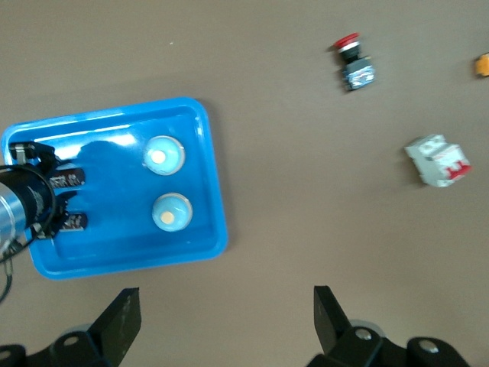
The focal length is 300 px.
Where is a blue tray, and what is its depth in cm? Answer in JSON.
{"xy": [104, 141], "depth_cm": 49.0}
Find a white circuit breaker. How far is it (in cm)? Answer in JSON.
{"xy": [442, 164], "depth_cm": 42.9}
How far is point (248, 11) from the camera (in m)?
0.459
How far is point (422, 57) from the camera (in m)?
0.468
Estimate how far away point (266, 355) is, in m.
0.554
